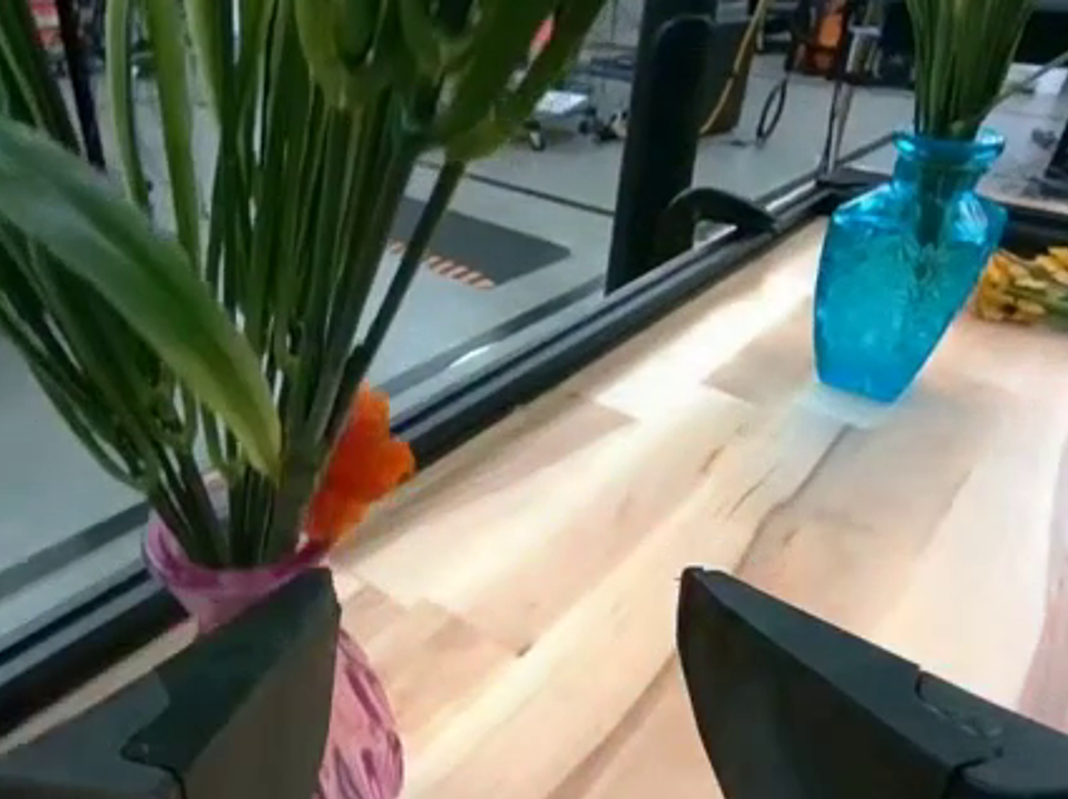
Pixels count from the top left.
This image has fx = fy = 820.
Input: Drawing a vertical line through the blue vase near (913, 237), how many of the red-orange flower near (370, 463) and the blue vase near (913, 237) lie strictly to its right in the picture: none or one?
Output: none
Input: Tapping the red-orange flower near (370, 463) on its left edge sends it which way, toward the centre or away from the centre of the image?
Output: toward the centre
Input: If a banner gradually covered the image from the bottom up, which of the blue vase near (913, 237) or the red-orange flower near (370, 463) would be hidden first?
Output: the red-orange flower
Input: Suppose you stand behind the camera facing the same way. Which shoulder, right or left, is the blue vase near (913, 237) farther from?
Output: left
